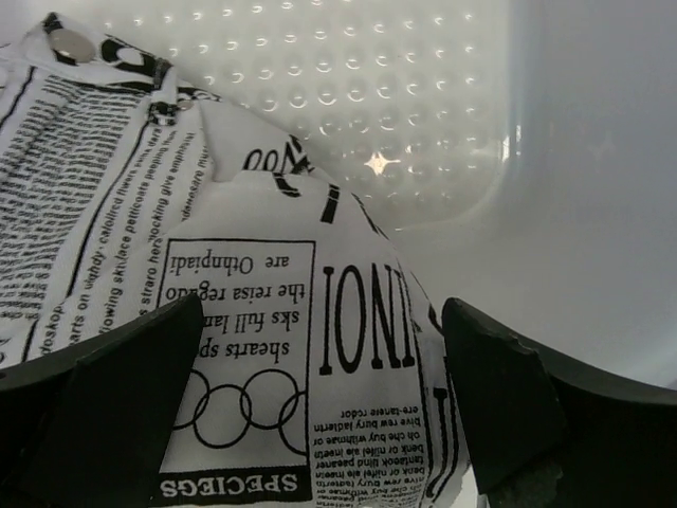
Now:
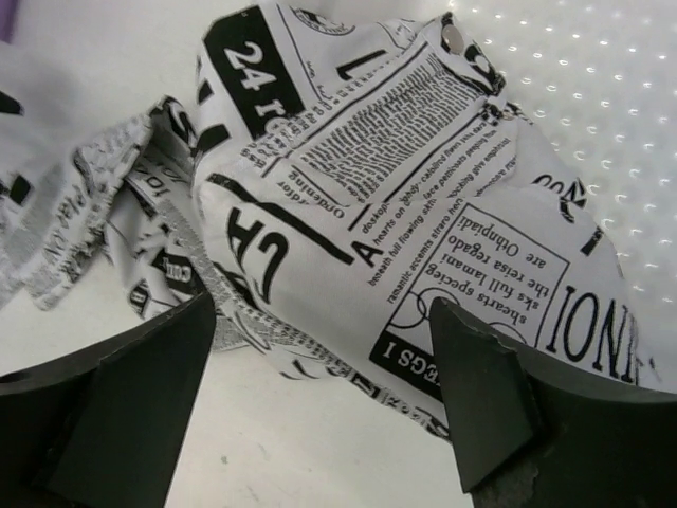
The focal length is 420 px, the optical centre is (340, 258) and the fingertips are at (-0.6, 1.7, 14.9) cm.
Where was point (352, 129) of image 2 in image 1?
out of view
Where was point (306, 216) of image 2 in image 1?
out of view
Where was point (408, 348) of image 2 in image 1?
[164, 478]
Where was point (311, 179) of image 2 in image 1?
out of view
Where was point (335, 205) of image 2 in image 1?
out of view
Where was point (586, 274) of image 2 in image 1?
[338, 245]
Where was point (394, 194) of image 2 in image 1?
[74, 281]
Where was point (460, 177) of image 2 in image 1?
[151, 209]
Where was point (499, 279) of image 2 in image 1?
[244, 311]
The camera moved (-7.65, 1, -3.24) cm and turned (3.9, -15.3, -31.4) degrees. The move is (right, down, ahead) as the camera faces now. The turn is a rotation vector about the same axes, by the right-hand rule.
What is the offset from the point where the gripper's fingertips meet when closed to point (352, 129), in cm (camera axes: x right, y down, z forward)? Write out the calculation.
In image 1: out of view, so can't triangulate
Depth ≈ 21.5 cm
Right of the camera = (x - centre x) × depth / focal length = (352 - 340) × 21.5 / 420 = 0.6 cm
Down from the camera = (y - centre y) × depth / focal length = (129 - 258) × 21.5 / 420 = -6.6 cm
From the fingertips = (right, down, depth) - fingertips = (0.6, -6.6, 21.5) - (-0.6, 1.7, 14.9) = (1.2, -8.3, 6.6) cm
Between the fingers? no
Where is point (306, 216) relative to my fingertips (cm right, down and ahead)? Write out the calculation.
In image 1: out of view, so can't triangulate
Depth ≈ 19.1 cm
Right of the camera = (x - centre x) × depth / focal length = (306 - 340) × 19.1 / 420 = -1.5 cm
Down from the camera = (y - centre y) × depth / focal length = (216 - 258) × 19.1 / 420 = -1.9 cm
From the fingertips = (right, down, depth) - fingertips = (-1.5, -1.9, 19.1) - (-0.6, 1.7, 14.9) = (-0.9, -3.6, 4.2) cm
Between the fingers? no
